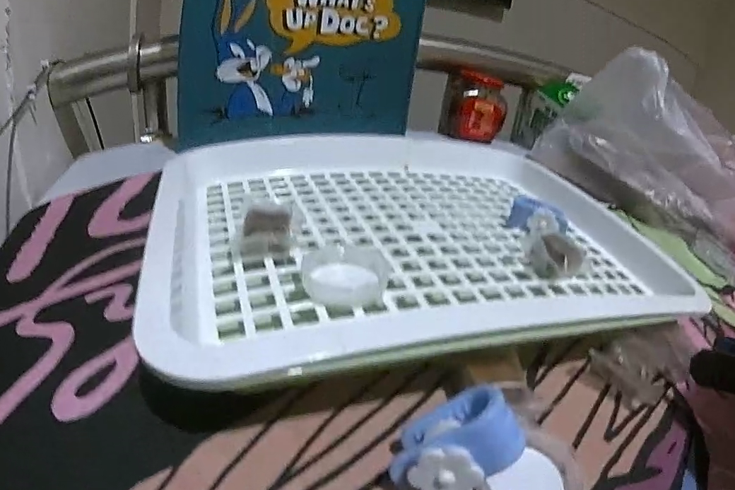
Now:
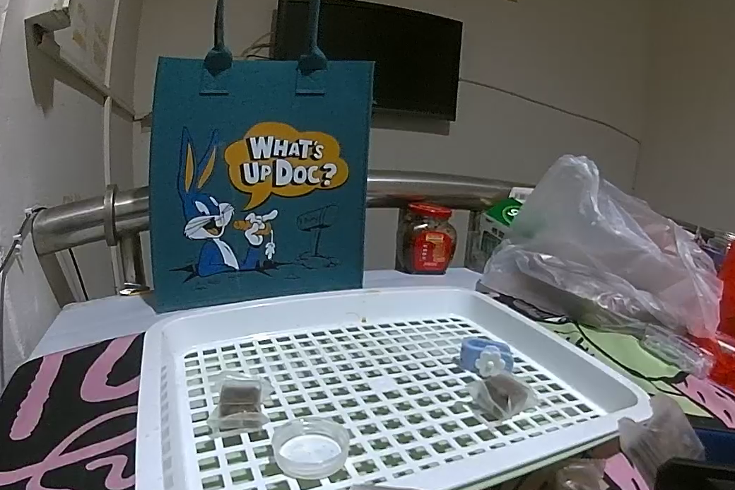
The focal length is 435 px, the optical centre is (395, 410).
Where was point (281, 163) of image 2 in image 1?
[328, 12]
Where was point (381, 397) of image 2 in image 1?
[424, 238]
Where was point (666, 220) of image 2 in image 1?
[729, 135]
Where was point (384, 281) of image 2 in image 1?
[429, 137]
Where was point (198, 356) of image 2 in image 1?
[222, 188]
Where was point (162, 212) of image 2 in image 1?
[193, 55]
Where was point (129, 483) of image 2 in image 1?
[131, 312]
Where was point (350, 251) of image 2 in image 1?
[394, 105]
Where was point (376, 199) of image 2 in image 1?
[425, 61]
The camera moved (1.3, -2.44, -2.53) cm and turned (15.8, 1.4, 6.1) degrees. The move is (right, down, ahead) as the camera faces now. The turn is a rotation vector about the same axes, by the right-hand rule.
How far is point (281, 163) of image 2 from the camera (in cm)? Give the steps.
Match in image 1: (328, 12)
Lens distortion: too large to triangulate
Depth: about 42.9 cm
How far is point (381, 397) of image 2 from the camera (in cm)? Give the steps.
Match in image 1: (424, 238)
Lens distortion: too large to triangulate
Depth: about 29.0 cm
